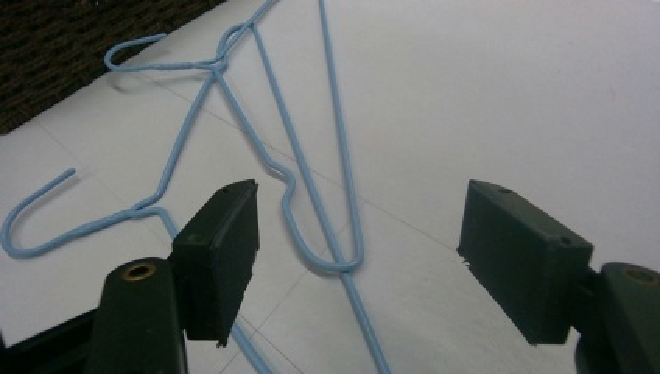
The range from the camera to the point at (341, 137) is 23.4 centimeters.
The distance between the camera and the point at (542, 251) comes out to 7.0 centimeters.
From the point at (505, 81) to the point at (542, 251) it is 21.7 centimeters.
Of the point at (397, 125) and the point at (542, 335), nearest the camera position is the point at (542, 335).
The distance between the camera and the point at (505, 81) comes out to 24.8 centimeters.
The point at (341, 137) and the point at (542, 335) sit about 17.8 centimeters from each other.
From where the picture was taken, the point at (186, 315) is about 7.2 centimeters away.
